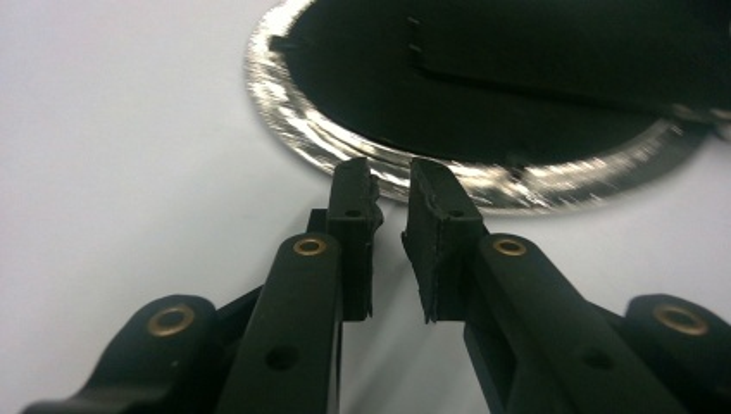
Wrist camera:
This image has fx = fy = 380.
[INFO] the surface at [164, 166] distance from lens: 12.5 cm
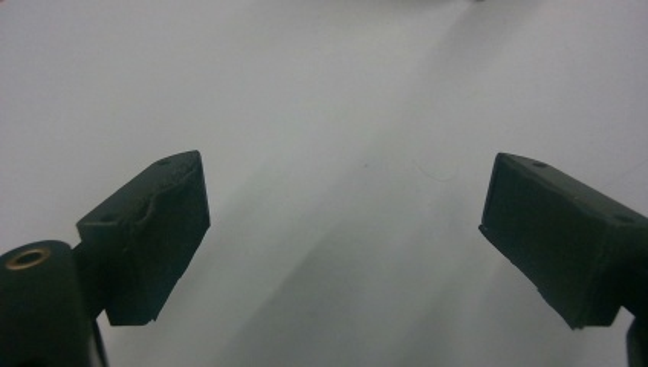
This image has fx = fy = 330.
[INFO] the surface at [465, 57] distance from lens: 17.1 cm
